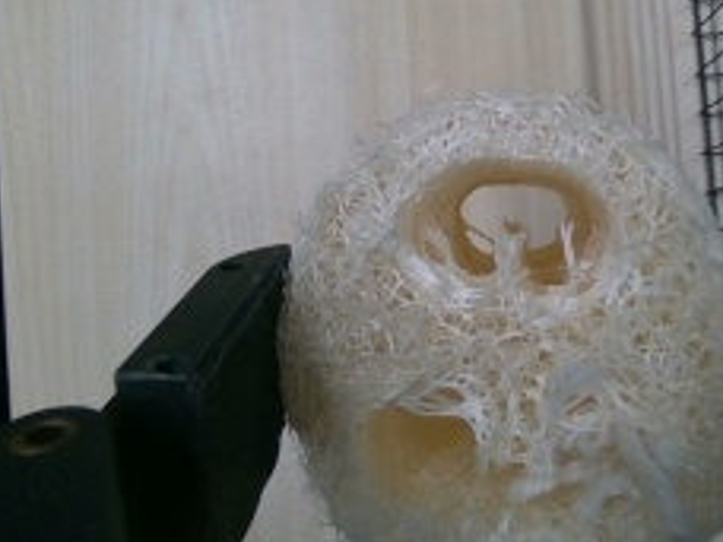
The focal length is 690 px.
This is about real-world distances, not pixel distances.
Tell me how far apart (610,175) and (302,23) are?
0.184 meters

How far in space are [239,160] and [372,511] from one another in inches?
6.97

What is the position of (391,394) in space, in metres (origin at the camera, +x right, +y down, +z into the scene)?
(0.004, 0.014, 0.081)

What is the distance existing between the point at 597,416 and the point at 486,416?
12mm

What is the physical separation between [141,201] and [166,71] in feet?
0.152

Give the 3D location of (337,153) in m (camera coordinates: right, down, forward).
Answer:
(-0.008, -0.040, 0.236)

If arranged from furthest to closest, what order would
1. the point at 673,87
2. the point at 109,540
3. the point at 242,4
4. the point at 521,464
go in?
1. the point at 242,4
2. the point at 673,87
3. the point at 521,464
4. the point at 109,540

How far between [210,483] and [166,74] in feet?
0.663

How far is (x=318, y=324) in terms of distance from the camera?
0.280 ft

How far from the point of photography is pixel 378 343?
8.2 cm

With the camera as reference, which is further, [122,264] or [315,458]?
[122,264]

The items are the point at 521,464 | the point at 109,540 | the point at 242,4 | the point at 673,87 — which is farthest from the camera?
the point at 242,4

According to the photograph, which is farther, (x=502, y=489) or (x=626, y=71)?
(x=626, y=71)

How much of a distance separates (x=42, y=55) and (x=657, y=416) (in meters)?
0.248

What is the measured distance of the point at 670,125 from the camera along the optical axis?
218 mm

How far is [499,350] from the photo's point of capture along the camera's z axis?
0.255 ft

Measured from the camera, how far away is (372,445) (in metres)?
0.083

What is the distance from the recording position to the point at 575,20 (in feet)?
0.731

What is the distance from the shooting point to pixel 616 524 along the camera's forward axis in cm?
7.7

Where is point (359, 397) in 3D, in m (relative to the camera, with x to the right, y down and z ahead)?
(0.000, 0.015, 0.083)

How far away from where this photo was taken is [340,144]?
0.775 feet

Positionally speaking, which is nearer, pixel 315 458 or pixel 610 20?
pixel 315 458

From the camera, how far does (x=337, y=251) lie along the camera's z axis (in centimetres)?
8.4
